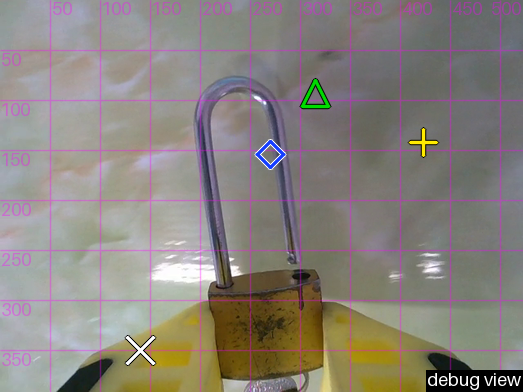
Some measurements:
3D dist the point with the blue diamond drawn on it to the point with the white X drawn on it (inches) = 2
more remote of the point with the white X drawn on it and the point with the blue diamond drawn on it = point with the blue diamond drawn on it
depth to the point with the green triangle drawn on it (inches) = 3
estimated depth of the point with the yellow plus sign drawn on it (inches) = 3
